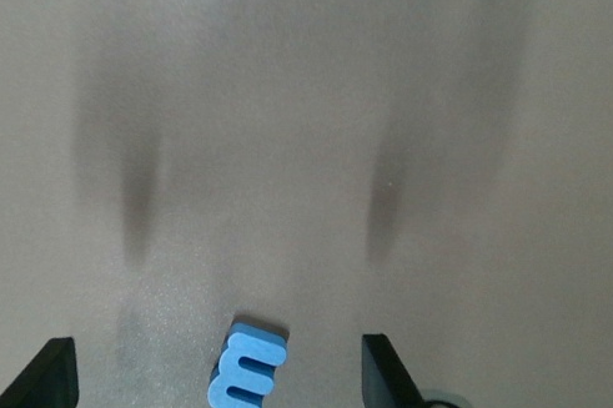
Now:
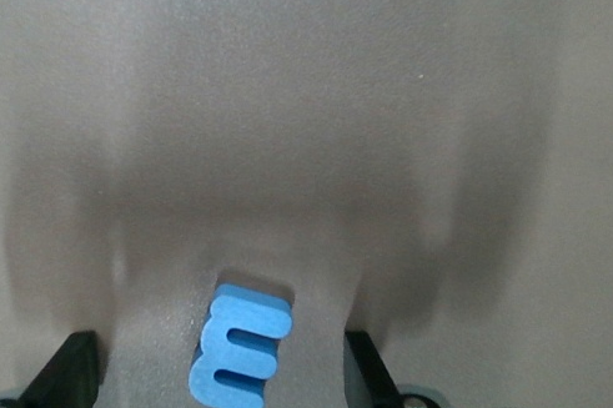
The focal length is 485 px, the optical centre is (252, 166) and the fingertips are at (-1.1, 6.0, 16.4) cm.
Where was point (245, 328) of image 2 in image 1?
[252, 357]
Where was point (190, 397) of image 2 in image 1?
[207, 405]
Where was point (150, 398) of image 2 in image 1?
[175, 404]
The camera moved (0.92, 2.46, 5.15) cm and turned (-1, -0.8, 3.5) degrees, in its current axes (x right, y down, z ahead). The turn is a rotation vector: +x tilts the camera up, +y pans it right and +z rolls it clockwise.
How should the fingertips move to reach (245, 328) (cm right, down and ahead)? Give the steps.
Same point in image 1: (252, 357)
Lens distortion: small
Without the rotation = (252, 357) rotated by (1, 0.8, -3.5) degrees = (270, 347)
Parallax in x = 270 − 245 = 25 px
Pixels from centre = 270 − 252 = 18 px
Depth = (focal length × move right − pixels from centre × move ahead) ÷ parallax = (485 × 0.92 − 18 × 5.15) ÷ 25 = (446.2 − 92.7) ÷ 25 = 353.5 ÷ 25 = 14.1 cm
Right of the camera = (x − centre x) × depth ÷ focal length = (245 − 252) × 14.1 ÷ 485 = -0.2 cm
Down from the camera = (y − centre y) × depth ÷ focal length = (328 − 166) × 14.1 ÷ 485 = 4.7 cm
From the fingertips = (right, down, depth) − fingertips = (-0.2, 4.7, 14.1) − (-1.1, 6.0, 16.4) = (0.9, -1.3, -2.3) cm
Would closing now pinch that exact spot? maybe
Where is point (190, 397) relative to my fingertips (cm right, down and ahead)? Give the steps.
Same point in image 1: (207, 405)
Lens distortion: small
Without the rotation = (207, 405) rotated by (1, 0.8, -3.5) degrees = (228, 396)
Parallax in x = 228 − 190 = 38 px
Pixels from centre = 228 − 252 = -24 px
Depth = (focal length × move right − pixels from centre × move ahead) ÷ parallax = (485 × 0.92 − (-24) × 5.15) ÷ 38 = (446.2 − (-123.6)) ÷ 38 = 569.8 ÷ 38 = 15.0 cm
Right of the camera = (x − centre x) × depth ÷ focal length = (190 − 252) × 15.0 ÷ 485 = -1.9 cm
Down from the camera = (y − centre y) × depth ÷ focal length = (397 − 166) × 15.0 ÷ 485 = 7.1 cm
From the fingertips = (right, down, depth) − fingertips = (-1.9, 7.1, 15.0) − (-1.1, 6.0, 16.4) = (-0.8, 1.1, -1.4) cm
Would closing now pinch that exact spot? maybe
